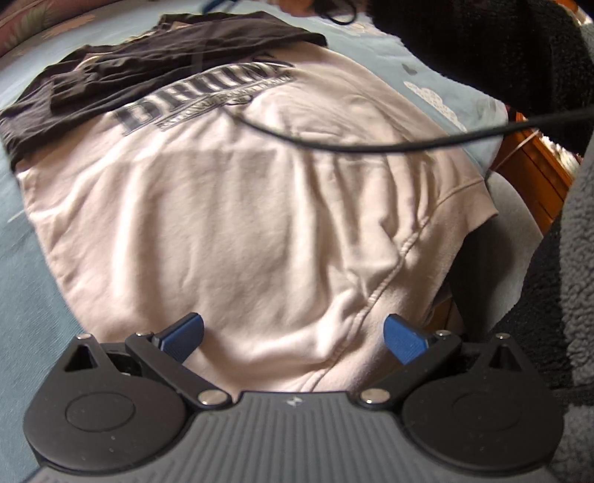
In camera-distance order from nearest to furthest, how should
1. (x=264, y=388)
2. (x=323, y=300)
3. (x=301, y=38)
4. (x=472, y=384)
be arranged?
1. (x=472, y=384)
2. (x=264, y=388)
3. (x=323, y=300)
4. (x=301, y=38)

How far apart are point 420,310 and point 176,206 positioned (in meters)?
0.193

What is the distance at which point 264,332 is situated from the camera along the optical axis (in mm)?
161

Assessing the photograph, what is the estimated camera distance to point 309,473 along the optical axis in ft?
0.124

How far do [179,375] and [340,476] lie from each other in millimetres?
53

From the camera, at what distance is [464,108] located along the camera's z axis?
41.8cm

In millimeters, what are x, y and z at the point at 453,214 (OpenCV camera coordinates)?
(160, -37, 244)

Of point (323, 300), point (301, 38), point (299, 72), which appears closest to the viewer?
point (323, 300)

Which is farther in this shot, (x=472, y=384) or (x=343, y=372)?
(x=343, y=372)

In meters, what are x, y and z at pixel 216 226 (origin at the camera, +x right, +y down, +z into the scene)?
(-0.052, -0.017, 0.180)

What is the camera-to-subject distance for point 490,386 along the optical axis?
53 millimetres

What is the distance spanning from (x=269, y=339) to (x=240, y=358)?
0.021 m

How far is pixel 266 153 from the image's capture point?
8.61 inches

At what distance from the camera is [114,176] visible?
0.570 feet

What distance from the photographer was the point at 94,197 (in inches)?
6.43

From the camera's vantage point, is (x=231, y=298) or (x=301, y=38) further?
(x=301, y=38)

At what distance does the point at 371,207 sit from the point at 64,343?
245mm

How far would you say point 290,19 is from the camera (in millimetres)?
427

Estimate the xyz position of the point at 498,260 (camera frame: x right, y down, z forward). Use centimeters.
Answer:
(27.1, 1.2, 29.6)

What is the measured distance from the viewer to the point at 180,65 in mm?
254

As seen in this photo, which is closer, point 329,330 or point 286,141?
point 329,330

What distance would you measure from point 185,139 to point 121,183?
64 millimetres

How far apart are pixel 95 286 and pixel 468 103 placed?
0.666 metres
